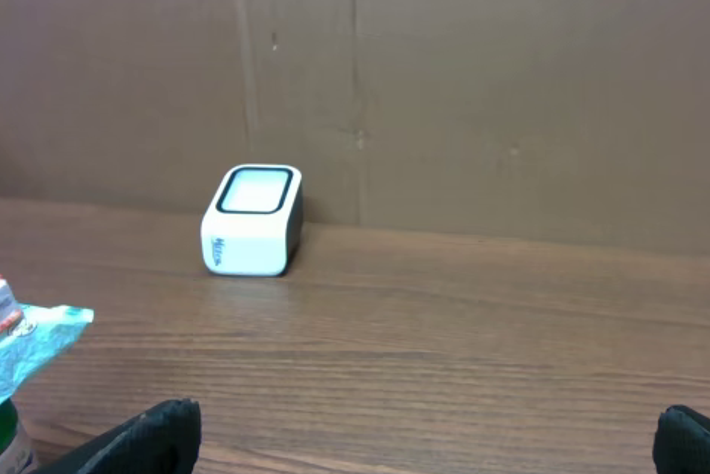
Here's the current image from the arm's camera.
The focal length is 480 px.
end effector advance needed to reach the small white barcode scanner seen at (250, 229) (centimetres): 38.4
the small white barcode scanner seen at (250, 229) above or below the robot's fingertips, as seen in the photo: above
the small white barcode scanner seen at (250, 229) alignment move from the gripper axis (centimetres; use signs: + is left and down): [+18.3, +11.3]
